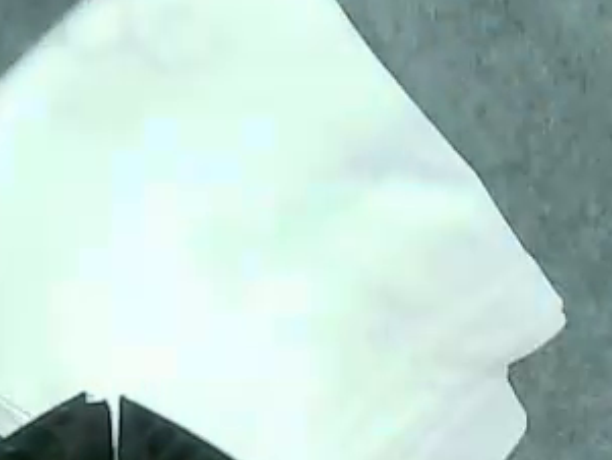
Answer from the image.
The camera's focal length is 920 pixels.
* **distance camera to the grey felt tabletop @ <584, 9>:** 12.2 inches
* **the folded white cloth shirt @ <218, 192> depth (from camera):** 10.3 inches
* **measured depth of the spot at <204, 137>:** 10.1 inches
